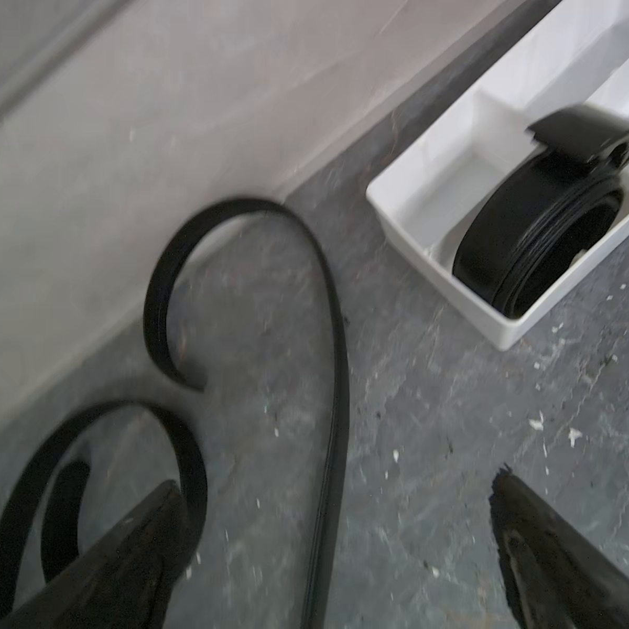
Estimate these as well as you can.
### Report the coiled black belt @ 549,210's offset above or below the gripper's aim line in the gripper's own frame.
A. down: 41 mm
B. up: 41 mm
B

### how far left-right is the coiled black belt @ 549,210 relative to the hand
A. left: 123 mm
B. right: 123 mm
B

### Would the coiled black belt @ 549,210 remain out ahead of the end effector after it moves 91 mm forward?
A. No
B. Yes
B

